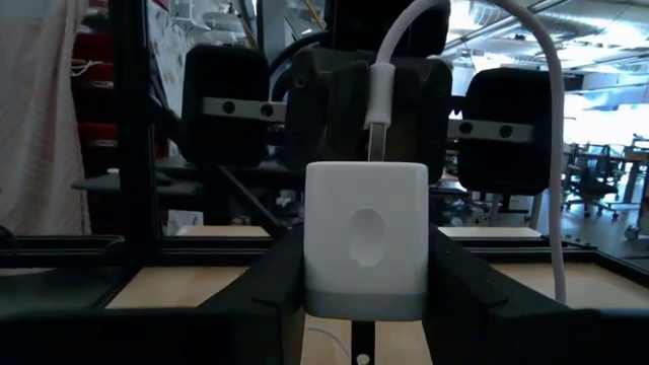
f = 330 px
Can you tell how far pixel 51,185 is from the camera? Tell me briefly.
About 1.70 m from the camera.
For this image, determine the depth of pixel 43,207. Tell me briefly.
Depth: 1.72 m.
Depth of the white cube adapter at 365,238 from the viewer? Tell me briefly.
Estimated at 0.08 m.
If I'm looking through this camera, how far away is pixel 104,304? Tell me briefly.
Pixel 104,304 sits about 0.36 m away.
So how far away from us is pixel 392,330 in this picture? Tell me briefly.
Looks like 0.35 m.
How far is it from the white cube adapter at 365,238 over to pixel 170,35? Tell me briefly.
Around 2.46 m.
